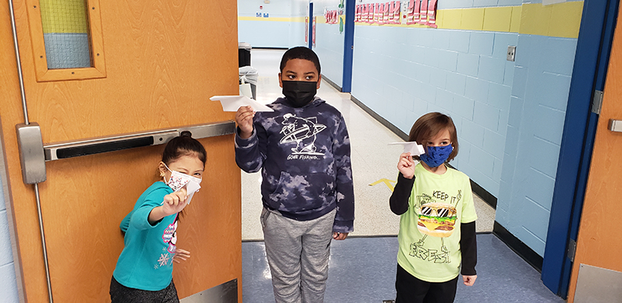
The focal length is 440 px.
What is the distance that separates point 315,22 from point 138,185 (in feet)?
40.3

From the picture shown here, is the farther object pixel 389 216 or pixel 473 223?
pixel 389 216

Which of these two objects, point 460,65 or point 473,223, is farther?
point 460,65

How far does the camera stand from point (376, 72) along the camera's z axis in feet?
22.3

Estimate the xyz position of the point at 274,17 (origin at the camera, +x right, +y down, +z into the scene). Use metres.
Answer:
(-1.65, -5.97, 19.78)

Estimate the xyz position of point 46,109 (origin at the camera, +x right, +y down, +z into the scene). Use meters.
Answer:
(-0.83, -0.13, 1.39)

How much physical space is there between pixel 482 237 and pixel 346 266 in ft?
3.52

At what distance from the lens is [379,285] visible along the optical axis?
96.3 inches

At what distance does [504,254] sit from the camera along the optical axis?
282 cm

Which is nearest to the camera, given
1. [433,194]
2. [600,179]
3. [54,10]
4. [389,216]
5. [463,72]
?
[54,10]

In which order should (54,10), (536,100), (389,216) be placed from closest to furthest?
(54,10) < (536,100) < (389,216)

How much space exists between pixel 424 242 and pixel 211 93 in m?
1.01

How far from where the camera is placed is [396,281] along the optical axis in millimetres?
1815

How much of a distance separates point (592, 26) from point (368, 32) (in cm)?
526

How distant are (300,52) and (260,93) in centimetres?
721

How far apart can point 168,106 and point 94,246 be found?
1.88ft

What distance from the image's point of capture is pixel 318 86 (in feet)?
5.80

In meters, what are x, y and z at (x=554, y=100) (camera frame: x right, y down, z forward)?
(1.36, -0.29, 2.47)

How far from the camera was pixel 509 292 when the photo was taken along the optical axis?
2.41m

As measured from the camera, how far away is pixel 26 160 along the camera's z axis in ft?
4.47

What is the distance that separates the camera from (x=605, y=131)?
81.8 inches

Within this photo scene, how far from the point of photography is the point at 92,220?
158cm

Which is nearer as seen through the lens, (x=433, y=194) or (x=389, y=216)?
(x=433, y=194)
